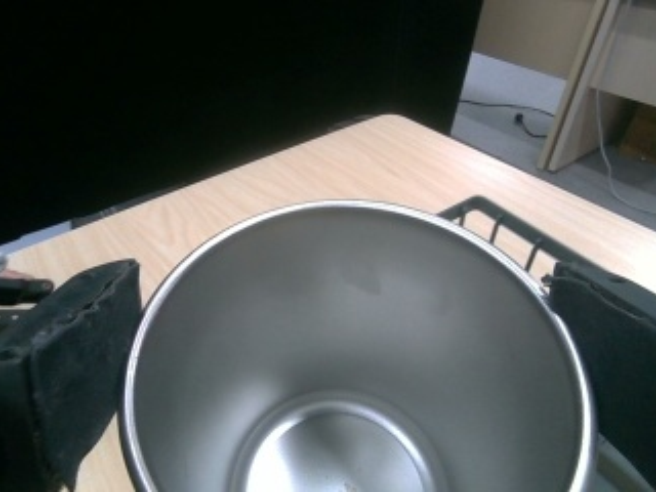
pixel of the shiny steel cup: (355, 306)
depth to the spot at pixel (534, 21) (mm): 1526
